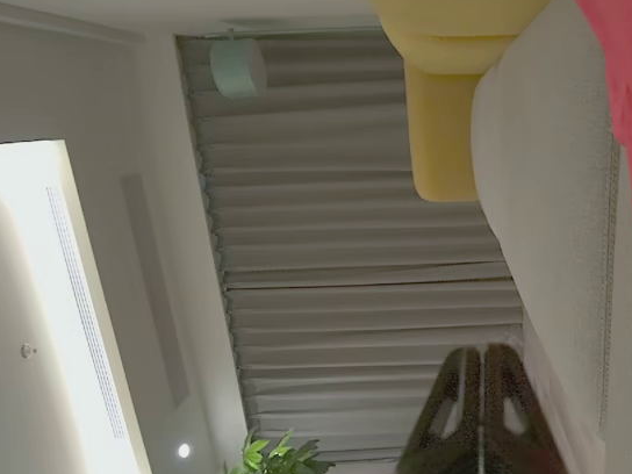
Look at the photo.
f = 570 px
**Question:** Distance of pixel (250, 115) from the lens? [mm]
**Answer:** 3915 millimetres

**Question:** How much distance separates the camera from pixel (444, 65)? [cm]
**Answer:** 220.4 centimetres

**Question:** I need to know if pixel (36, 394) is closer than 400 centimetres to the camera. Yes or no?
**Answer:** yes

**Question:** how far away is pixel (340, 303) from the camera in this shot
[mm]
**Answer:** 4024 millimetres

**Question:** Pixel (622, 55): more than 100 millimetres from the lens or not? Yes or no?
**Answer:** yes

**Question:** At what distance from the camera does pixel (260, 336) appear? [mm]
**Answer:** 4206 millimetres

